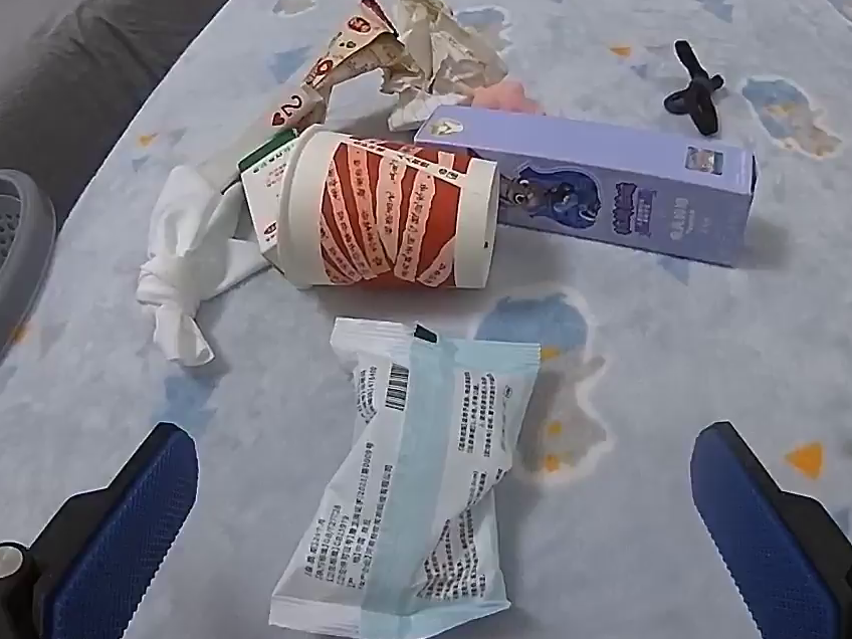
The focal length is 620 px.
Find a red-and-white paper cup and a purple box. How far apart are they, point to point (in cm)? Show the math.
Red-and-white paper cup: at (371, 212), depth ≈ 23.5 cm
Purple box: at (644, 190), depth ≈ 24.8 cm
Difference across the image ≈ 11.2 cm
Depth difference = 24.8 − 23.5 = 1.3 cm
Distance = √(difference across the image² + depth difference²) = √(11.2² + 1.3²) = 11.3 cm
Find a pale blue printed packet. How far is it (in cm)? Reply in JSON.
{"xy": [399, 548], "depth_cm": 17.0}
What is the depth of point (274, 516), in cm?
20.9
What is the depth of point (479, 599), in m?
0.17
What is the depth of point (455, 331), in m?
0.26
